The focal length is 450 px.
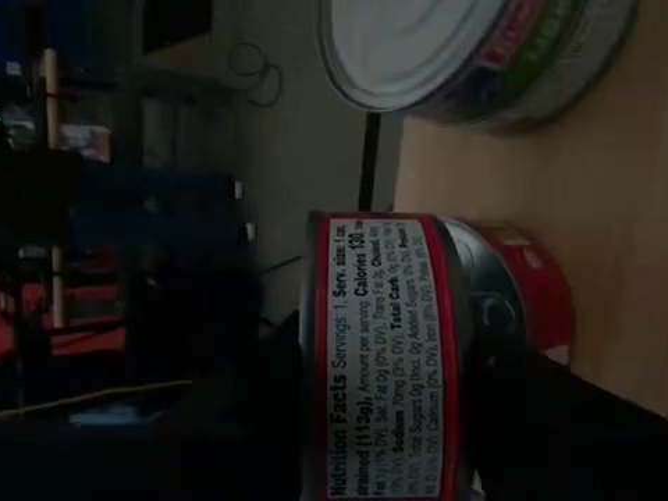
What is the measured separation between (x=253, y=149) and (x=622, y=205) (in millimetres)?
2084

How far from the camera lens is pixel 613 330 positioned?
14.1 centimetres

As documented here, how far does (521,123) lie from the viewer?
152 millimetres

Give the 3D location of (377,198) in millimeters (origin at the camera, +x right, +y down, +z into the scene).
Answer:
(145, -171, 1479)

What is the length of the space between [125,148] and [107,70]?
1.243 feet

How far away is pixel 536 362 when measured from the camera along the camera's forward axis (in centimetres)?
7.5

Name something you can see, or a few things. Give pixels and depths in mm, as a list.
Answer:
- red-labelled can [382, 354]: 82 mm

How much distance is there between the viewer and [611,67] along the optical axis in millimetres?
141

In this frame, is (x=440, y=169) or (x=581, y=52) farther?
(x=440, y=169)

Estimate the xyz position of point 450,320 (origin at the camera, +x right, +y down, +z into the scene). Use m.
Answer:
(0.022, 0.013, 0.085)

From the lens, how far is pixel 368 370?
0.265 feet

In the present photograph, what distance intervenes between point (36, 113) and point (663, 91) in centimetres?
243.2

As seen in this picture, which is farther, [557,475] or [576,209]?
[576,209]

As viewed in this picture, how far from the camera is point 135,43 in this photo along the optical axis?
3.415 metres

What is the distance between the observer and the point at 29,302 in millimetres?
2300

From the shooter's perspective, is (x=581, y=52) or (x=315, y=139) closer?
(x=581, y=52)

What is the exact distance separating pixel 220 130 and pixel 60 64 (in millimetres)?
753

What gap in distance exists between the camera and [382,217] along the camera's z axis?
0.107 meters
